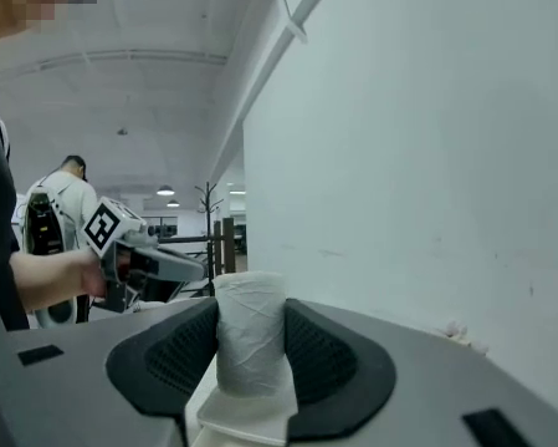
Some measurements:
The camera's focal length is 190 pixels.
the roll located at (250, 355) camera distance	0.10 m
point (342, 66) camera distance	0.53 m
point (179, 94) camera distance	2.63 m
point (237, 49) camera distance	1.56 m
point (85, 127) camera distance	2.46 m
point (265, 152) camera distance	1.19 m
